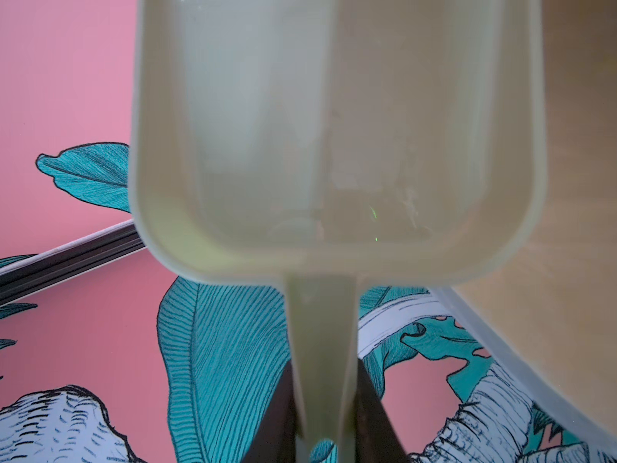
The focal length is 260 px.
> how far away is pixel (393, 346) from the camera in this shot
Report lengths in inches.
roughly 15in
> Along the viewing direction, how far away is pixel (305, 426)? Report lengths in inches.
roughly 3in
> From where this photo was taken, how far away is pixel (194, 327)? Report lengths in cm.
roughly 41cm
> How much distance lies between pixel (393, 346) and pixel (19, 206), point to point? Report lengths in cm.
roughly 54cm
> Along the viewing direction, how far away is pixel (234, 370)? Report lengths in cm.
roughly 38cm
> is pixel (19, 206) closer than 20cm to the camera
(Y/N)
N
